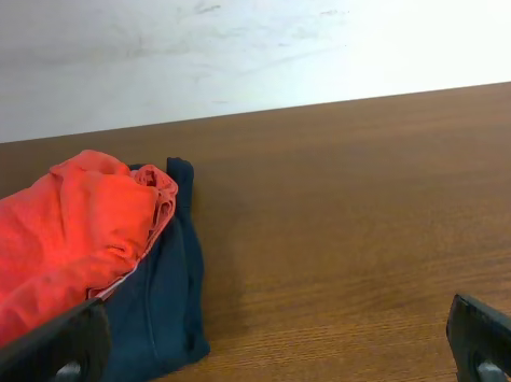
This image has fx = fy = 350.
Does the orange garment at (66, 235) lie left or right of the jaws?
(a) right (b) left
(b) left
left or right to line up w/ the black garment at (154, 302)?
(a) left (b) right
(a) left
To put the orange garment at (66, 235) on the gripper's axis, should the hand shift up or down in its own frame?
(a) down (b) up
(a) down
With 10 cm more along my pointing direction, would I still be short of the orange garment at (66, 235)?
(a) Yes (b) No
(a) Yes
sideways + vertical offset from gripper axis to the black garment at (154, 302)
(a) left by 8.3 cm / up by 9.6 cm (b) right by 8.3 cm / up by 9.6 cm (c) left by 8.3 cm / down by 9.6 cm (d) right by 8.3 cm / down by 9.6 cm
(c) left by 8.3 cm / down by 9.6 cm
